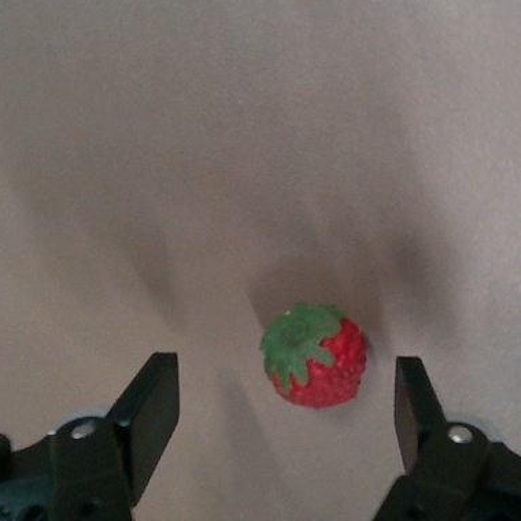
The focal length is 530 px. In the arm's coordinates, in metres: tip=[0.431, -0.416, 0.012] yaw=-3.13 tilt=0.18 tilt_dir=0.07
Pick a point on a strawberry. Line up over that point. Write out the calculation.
Strawberry: pixel (313, 348)
Going straight down, the gripper lands at: (286, 398)
Offset right in the picture ≈ 0.010 m
Offset up in the picture ≈ 0.020 m
Picture right, in the arm's axes = (cos(yaw), sin(yaw)) = (cos(-3.13), sin(-3.13)) = (-1.000, -0.012)
Picture up, in the arm's axes = (-sin(yaw), cos(yaw)) = (0.012, -1.000)
Move = offset right × picture right + offset up × picture up = 0.010 × (-1.000, -0.012) + 0.020 × (0.012, -1.000) = (-0.010, -0.020) m
Target = tip + move = (0.431, -0.416) + (-0.010, -0.020) = (0.421, -0.436) m
Length of the move = √((-0.010)² + (-0.020)²) = 0.022 m
Lined up already (within 0.02 m)? 0.022 ≥ 0.02, so no
